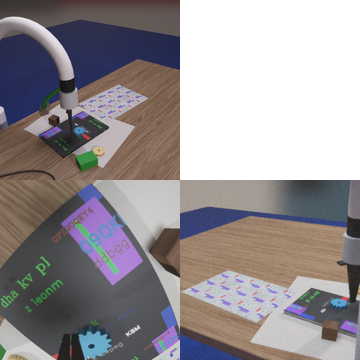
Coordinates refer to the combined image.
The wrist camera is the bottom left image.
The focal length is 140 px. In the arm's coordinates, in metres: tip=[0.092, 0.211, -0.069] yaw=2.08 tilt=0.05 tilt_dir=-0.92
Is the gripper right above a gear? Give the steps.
Gear: pixel (95, 339)
Where the gripper would land: (71, 320)
Error right in the picture ≈ 0.026 m
Error up in the picture ≈ -0.018 m
Picture right, in the arm's axes = (cos(yaw), sin(yaw)) = (cos(2.08), sin(2.08)) = (-0.487, 0.873)
Picture up, in the arm's axes = (-sin(yaw), cos(yaw)) = (-0.873, -0.487)
Move = error right × picture right + error up × picture up = 0.026 × (-0.487, 0.873) + (-0.018) × (-0.873, -0.487) = (0.003, 0.031) m
Goal = tip + move = (0.092, 0.211) + (0.003, 0.031) = (0.095, 0.242) m
Length of the move = √(0.003² + 0.031²) = 0.031 m
Lined up (within 0.02 m)? 0.031 ≥ 0.02, so no
